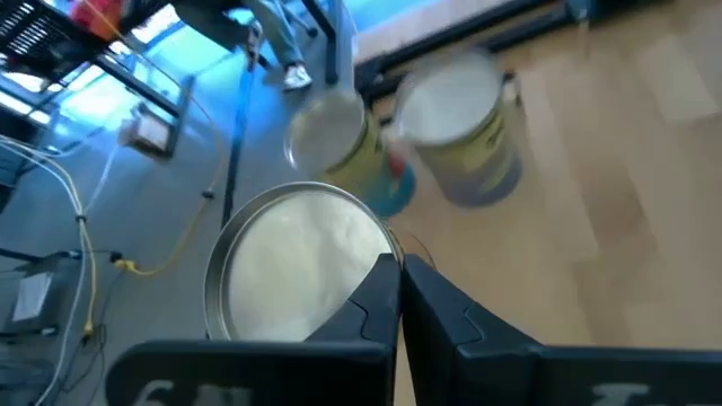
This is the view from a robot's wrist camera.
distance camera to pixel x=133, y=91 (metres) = 2.61
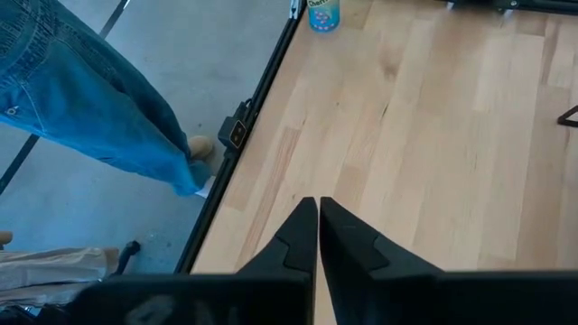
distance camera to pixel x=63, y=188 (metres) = 1.63
